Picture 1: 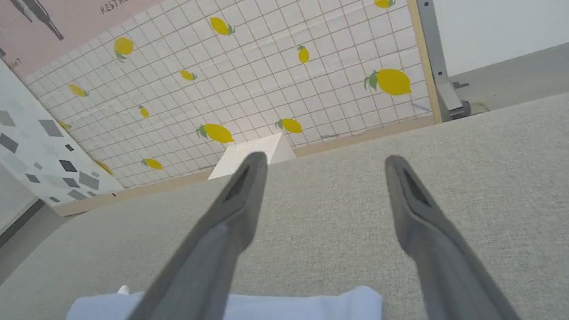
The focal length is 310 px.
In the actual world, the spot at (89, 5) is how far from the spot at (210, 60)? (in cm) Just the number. 36.2
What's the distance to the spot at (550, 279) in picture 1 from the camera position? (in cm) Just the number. 17.1
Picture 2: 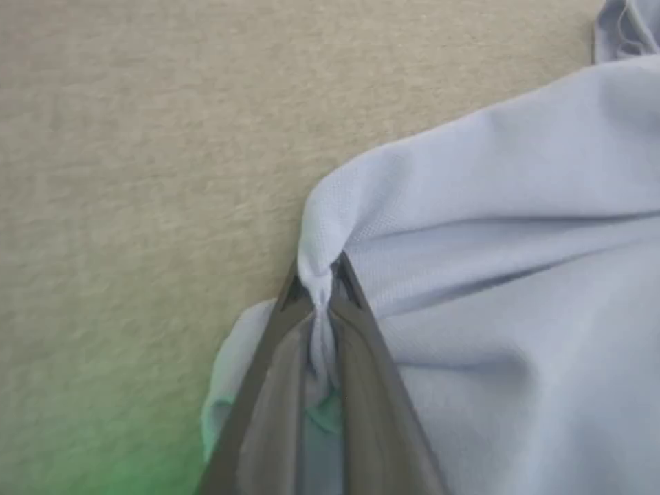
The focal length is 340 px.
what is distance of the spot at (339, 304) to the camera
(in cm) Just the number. 8.0
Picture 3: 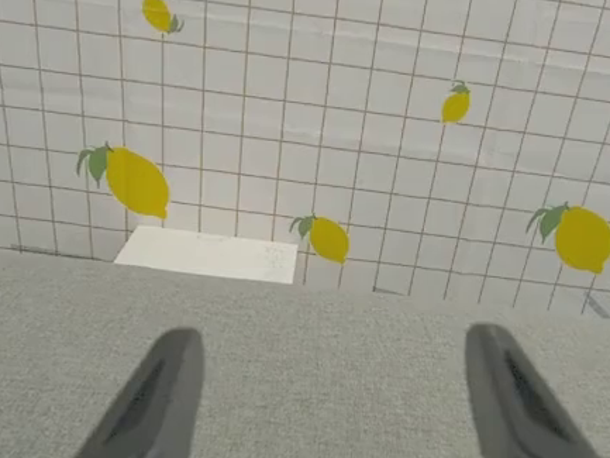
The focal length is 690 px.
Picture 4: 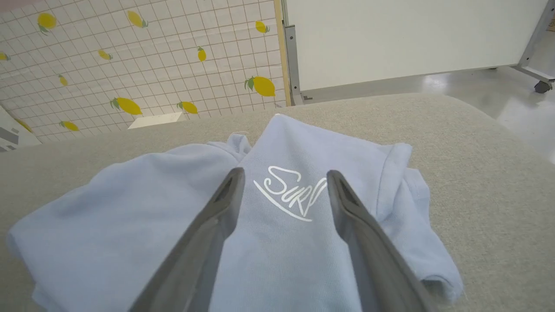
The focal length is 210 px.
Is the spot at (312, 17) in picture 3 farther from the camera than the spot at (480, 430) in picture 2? yes
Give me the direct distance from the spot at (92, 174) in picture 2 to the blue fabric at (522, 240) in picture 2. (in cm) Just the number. 13.4
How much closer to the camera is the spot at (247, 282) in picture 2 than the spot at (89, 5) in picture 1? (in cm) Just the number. 77.0
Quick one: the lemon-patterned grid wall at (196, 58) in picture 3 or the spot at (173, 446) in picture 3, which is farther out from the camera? lemon-patterned grid wall at (196, 58) in picture 3
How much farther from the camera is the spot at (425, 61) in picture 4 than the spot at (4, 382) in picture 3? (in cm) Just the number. 70.6
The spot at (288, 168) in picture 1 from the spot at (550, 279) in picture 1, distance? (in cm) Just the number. 29.4
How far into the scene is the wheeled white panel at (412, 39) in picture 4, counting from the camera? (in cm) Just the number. 93.7
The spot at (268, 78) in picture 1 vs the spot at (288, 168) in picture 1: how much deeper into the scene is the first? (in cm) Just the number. 46.8
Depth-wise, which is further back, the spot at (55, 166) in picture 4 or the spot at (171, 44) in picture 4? spot at (171, 44) in picture 4
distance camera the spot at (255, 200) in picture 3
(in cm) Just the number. 91.7
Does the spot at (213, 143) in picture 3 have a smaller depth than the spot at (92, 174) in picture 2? no
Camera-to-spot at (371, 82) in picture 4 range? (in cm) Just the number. 106.8
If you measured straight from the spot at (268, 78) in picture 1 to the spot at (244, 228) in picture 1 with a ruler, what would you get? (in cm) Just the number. 83.5
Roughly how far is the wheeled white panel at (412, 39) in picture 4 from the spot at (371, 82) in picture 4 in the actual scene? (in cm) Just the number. 24.0
